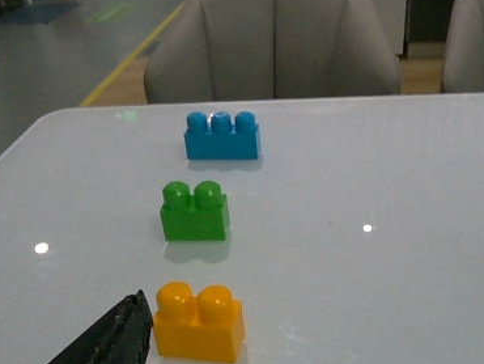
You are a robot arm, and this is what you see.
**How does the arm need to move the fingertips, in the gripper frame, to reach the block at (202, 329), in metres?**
0.082 metres to the left / 0.226 metres down / 0.206 metres forward

